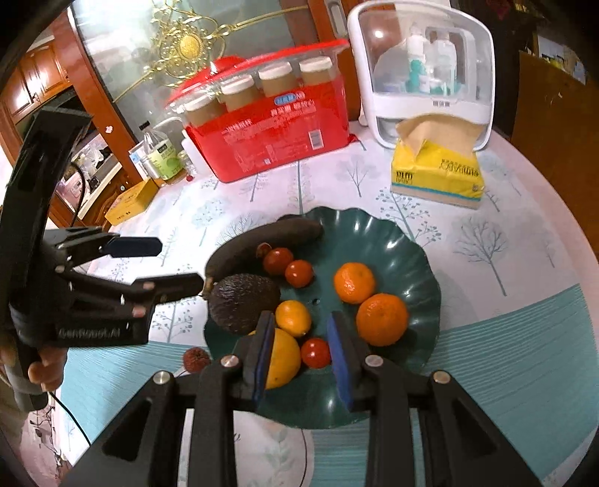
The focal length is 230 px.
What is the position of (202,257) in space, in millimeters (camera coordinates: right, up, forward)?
(-151, 1, 328)

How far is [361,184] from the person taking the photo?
0.332m

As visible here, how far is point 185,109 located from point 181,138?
224 mm

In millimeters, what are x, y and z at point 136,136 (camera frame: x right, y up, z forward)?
(-514, 378, 502)

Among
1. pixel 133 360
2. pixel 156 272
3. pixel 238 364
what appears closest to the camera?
pixel 238 364

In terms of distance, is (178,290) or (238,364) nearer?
(238,364)

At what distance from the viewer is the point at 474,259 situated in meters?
0.212

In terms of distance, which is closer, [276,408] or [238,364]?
[238,364]

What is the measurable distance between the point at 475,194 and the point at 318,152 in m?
0.291

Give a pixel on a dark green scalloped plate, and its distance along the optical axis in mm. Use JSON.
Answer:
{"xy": [412, 244], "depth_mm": 218}

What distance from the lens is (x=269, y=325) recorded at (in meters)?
0.106

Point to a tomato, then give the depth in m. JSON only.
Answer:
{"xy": [315, 352], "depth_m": 0.181}

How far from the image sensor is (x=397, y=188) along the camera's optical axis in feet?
0.963

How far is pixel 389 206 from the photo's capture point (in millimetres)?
291

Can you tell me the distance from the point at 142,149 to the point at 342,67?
0.596 meters

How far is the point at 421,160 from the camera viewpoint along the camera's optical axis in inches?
9.88

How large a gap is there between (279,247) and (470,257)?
0.747ft

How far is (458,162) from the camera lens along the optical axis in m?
0.232

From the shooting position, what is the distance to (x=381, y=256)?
0.237 m
